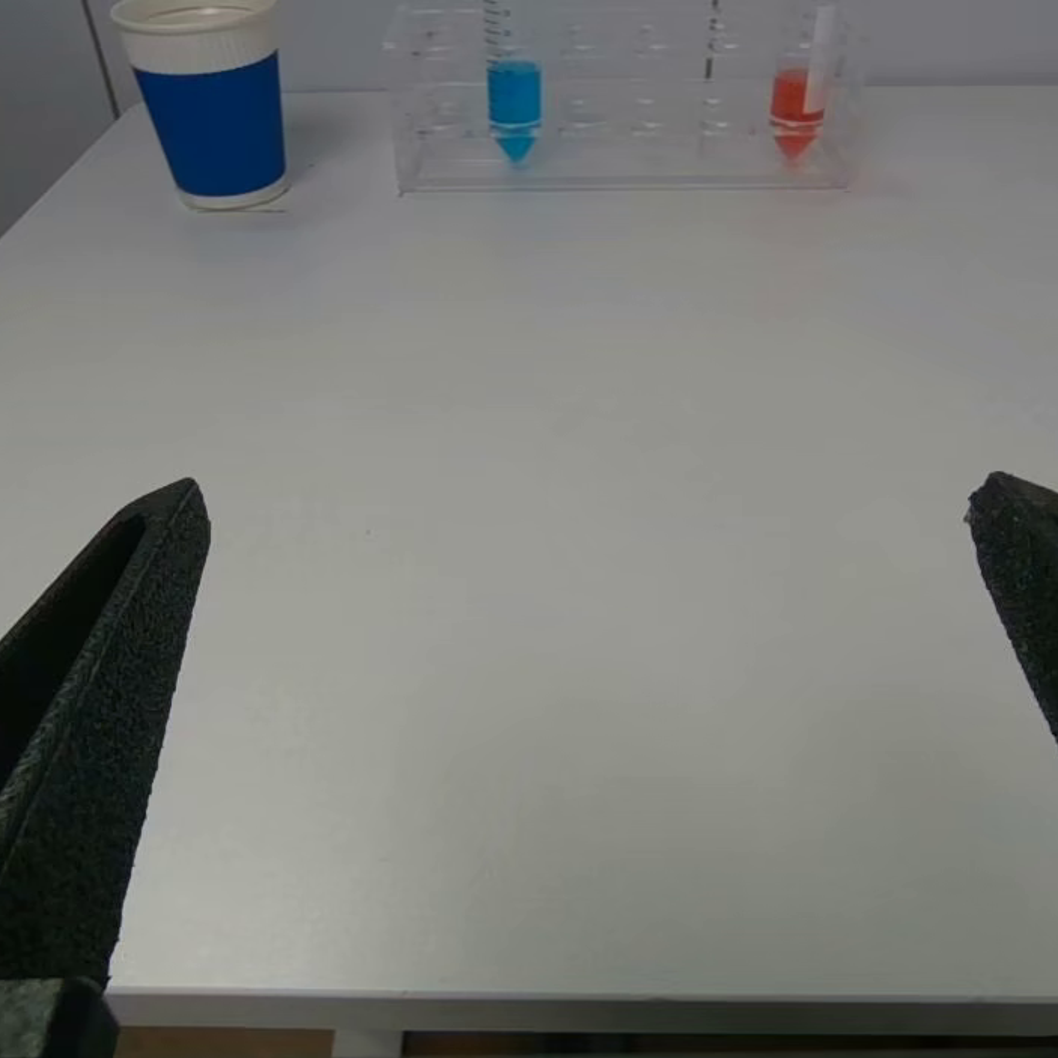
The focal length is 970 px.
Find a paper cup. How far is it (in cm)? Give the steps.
Pixel: (203, 50)
Edge pixels: (148, 106), (280, 97)
Span in pixels = sqrt((280 - 148)^2 + (106 - 97)^2) = 132 px
Actual span ≈ 6.3 cm
Distance from the camera = focal length * actual span / span in pixels = 970 * 6.3 / 132 = 46.3 cm
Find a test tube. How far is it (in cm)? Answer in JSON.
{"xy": [510, 69], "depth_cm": 49.1}
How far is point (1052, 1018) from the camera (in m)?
0.202
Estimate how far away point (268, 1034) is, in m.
0.214
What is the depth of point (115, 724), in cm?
9.1
